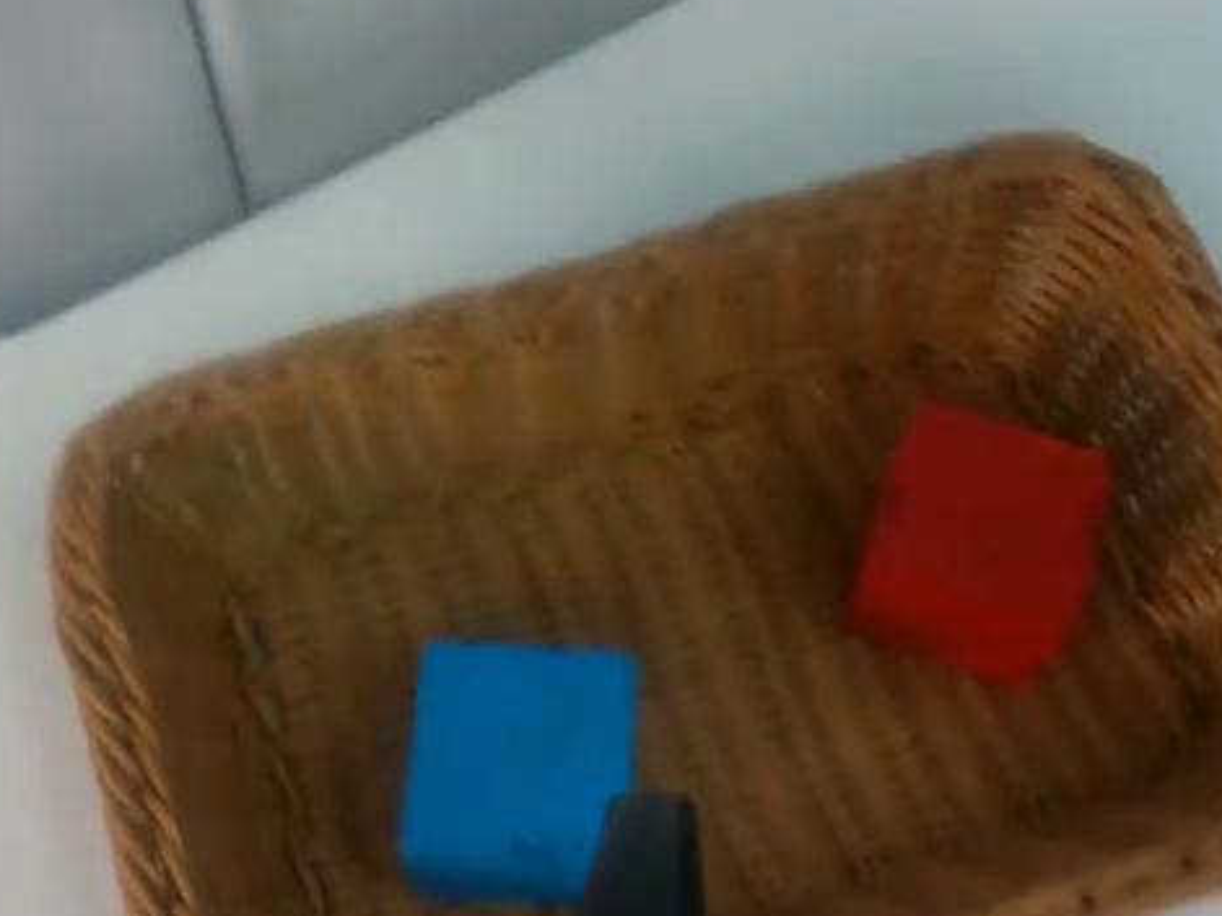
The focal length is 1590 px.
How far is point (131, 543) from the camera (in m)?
0.38
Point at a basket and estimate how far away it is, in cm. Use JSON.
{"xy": [626, 447], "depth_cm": 44.2}
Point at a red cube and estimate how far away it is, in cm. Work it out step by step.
Location: (979, 564)
Endpoints: (950, 662), (1017, 427)
Apparent size = √((1017 - 950)² + (662 - 427)²) = 244 px
Physical size ≈ 6.2 cm
Distance = focal length × physical size / apparent size = 1590 × 6.2 / 244 = 40.4 cm
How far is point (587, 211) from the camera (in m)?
0.49
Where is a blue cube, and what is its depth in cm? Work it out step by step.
Location: (522, 735)
Endpoints: (511, 900), (526, 647)
Apparent size = √((526 - 511)² + (900 - 647)²) = 253 px
Physical size ≈ 6.0 cm
Distance = focal length × physical size / apparent size = 1590 × 6.0 / 253 = 37.7 cm
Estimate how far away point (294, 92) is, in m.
0.49
